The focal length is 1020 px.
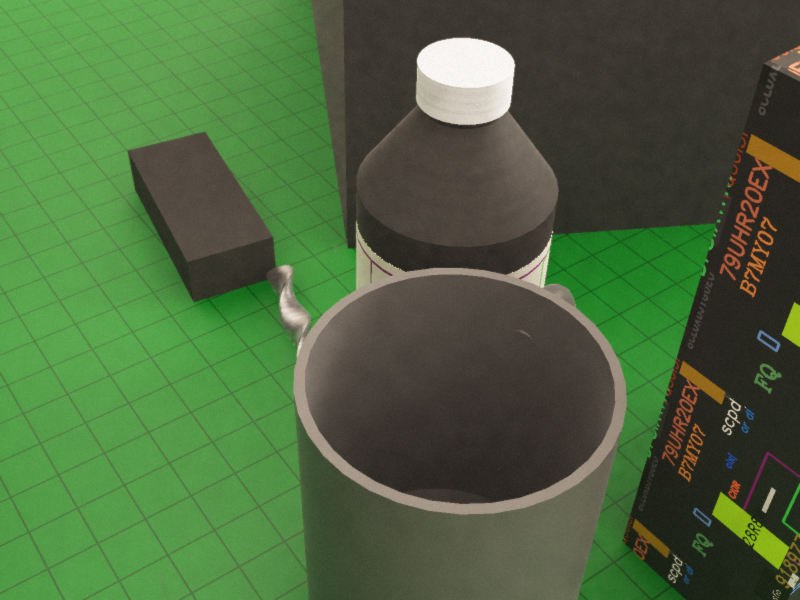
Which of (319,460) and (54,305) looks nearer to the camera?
(319,460)

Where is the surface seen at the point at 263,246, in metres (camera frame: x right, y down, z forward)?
(-0.060, -0.024, 0.451)

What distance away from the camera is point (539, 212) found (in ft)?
1.088

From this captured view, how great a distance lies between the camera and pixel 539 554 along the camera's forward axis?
26.2 cm

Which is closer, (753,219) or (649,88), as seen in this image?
(753,219)

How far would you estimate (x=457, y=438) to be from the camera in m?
0.356

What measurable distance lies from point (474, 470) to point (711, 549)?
85mm

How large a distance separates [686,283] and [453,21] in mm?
163

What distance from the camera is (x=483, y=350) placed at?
32.5 cm

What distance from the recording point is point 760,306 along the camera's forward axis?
266mm

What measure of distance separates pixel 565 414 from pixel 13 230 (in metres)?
0.298

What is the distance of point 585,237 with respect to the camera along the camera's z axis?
49.2 centimetres

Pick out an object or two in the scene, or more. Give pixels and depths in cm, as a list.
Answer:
- mug [454, 431]: 35.4 cm

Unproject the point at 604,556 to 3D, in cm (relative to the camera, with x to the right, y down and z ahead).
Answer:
(7.2, 9.1, 36.1)

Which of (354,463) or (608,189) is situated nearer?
(354,463)

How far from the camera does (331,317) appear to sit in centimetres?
29.1

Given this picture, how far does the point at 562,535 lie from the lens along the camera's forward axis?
26.3 centimetres

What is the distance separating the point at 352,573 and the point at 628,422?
16.8 cm
